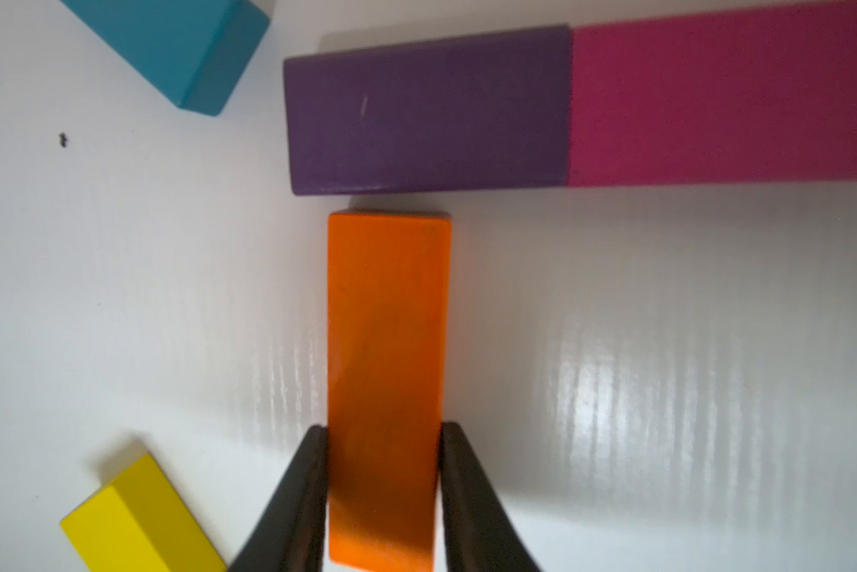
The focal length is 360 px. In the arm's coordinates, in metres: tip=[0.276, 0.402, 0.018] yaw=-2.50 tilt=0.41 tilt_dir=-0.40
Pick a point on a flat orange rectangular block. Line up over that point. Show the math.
Flat orange rectangular block: pixel (387, 316)
Spot straight below the gripper: (377, 452)
Error right in the picture ≈ 0.004 m
Error up in the picture ≈ 0.037 m
Picture right, in the arm's axes = (cos(yaw), sin(yaw)) = (cos(-2.50), sin(-2.50)) = (-0.801, -0.598)
Picture up, in the arm's axes = (-sin(yaw), cos(yaw)) = (0.598, -0.801)
Move = error right * picture right + error up * picture up = 0.004 * (-0.801, -0.598) + 0.037 * (0.598, -0.801) = (0.019, -0.032) m
Goal = tip + move = (0.276, 0.402) + (0.019, -0.032) = (0.295, 0.370) m
Length of the move = sqrt(0.019^2 + (-0.032)^2) = 0.037 m
Lined up already (within 0.02 m)? 0.037 >= 0.02, so no
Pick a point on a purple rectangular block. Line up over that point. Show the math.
Purple rectangular block: pixel (424, 110)
Spot straight below the gripper: (377, 452)
Error right in the picture ≈ 0.011 m
Error up in the picture ≈ 0.079 m
Picture right, in the arm's axes = (cos(yaw), sin(yaw)) = (cos(-2.50), sin(-2.50)) = (-0.801, -0.598)
Picture up, in the arm's axes = (-sin(yaw), cos(yaw)) = (0.598, -0.801)
Move = error right * picture right + error up * picture up = 0.011 * (-0.801, -0.598) + 0.079 * (0.598, -0.801) = (0.038, -0.070) m
Goal = tip + move = (0.276, 0.402) + (0.038, -0.070) = (0.314, 0.332) m
Length of the move = sqrt(0.038^2 + (-0.070)^2) = 0.080 m
Lined up already (within 0.02 m)? 0.080 >= 0.02, so no
